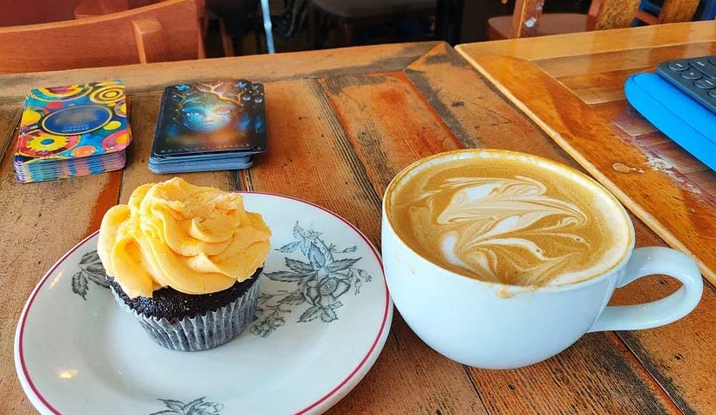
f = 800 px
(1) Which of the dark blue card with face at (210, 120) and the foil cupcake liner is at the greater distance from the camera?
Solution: dark blue card with face
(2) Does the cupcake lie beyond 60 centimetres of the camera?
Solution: No
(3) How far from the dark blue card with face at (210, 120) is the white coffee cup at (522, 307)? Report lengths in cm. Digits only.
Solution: 28.4
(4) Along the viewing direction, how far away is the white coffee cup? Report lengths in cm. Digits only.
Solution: 32.9
